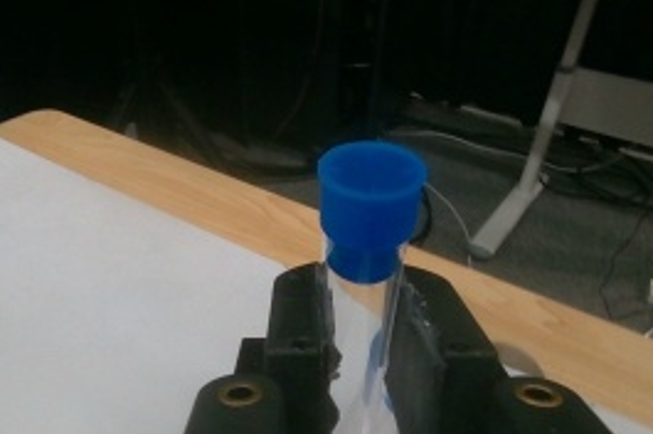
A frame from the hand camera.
**What gripper opening do I need for the blue cap at pixel (373, 210)? Answer in centimetres. Leave out the unit.**
1.2

**What's the camera depth reading for the blue cap at pixel (373, 210)? Answer in centimetres. Leave out the unit.**
6.5

**Along whichever side is longest, how long is the blue cap at pixel (373, 210)? Answer in centimetres. Leave out the unit.**
1.9

